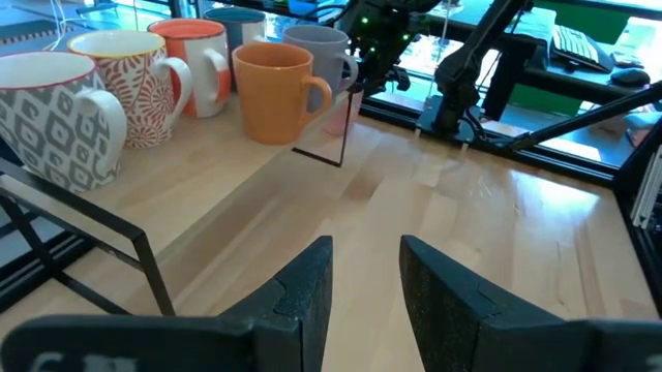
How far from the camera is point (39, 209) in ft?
0.866

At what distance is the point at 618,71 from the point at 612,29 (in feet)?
3.598

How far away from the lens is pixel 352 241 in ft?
1.641

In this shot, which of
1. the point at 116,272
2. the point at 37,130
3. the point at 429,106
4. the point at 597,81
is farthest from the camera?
the point at 597,81

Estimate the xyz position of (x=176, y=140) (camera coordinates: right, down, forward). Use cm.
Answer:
(-18.5, -5.8, 39.0)

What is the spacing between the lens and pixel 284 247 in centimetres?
47.5

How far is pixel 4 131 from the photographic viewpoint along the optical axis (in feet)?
0.837

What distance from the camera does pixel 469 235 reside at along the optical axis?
1.764ft

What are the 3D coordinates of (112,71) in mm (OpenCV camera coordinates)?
(-204, -108, 304)

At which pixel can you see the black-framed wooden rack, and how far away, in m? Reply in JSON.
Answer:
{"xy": [207, 196], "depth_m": 0.322}

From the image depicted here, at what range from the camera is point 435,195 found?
0.606m

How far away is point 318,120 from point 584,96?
3.292ft

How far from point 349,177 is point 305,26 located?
0.270 metres

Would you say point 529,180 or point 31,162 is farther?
point 529,180

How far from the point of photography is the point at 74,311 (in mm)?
370

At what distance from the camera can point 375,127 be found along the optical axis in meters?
0.785

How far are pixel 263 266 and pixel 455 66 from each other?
1.782ft

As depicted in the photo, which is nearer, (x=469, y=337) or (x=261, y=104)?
(x=469, y=337)
